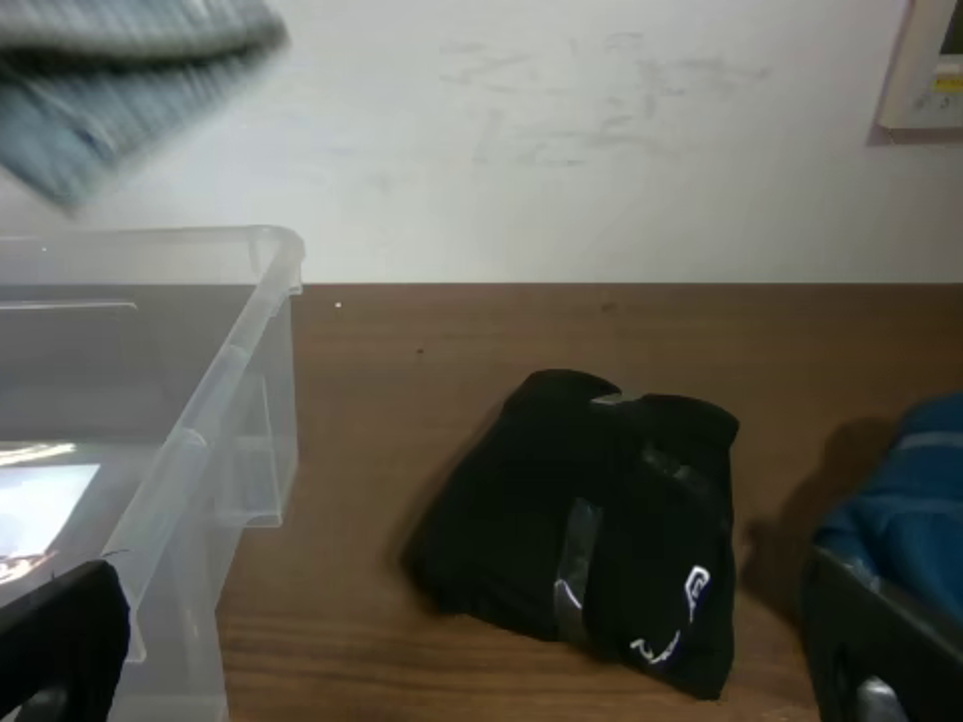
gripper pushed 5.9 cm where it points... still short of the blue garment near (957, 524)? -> Yes.
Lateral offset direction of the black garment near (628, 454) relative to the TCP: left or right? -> right
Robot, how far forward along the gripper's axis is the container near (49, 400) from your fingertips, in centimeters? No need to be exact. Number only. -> 28
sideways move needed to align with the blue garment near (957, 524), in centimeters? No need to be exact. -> right 21
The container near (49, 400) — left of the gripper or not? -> Yes.
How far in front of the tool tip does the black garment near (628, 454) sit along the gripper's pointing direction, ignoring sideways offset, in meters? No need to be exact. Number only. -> 0.19
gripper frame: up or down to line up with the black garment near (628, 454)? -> down
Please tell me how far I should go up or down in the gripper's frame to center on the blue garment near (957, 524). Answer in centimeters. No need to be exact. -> down 10
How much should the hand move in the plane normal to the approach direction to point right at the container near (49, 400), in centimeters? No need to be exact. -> left 24 and down 12
